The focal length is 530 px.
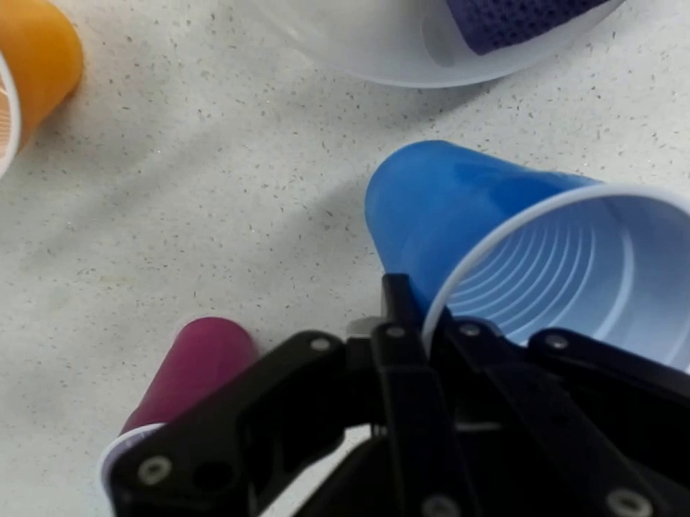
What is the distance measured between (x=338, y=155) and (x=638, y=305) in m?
0.191

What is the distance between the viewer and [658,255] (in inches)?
6.70

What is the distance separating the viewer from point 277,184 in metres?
0.328

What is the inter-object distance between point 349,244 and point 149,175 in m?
0.134

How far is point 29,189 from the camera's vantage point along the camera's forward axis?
0.312 m

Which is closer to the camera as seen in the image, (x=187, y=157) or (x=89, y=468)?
(x=187, y=157)

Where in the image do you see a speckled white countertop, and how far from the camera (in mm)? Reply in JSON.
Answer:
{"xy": [248, 245], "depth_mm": 344}

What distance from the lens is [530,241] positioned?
0.217 metres

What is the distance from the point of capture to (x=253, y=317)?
1.214 feet

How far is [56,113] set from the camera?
0.294m

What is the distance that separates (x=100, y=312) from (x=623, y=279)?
1.036 ft

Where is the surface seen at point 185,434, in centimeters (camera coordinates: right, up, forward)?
(-2.8, -3.1, 9.2)

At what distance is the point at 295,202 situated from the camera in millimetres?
334

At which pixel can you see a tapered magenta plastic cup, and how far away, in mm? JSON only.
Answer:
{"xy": [198, 369], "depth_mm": 306}

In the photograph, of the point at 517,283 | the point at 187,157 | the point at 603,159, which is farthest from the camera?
the point at 603,159

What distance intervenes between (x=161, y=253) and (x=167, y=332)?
6.3 centimetres

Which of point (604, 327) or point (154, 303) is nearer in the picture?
point (604, 327)

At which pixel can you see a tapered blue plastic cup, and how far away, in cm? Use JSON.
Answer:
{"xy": [535, 245], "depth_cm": 21.4}

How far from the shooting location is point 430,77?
290mm

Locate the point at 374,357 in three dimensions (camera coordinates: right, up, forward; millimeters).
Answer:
(6, -22, 119)
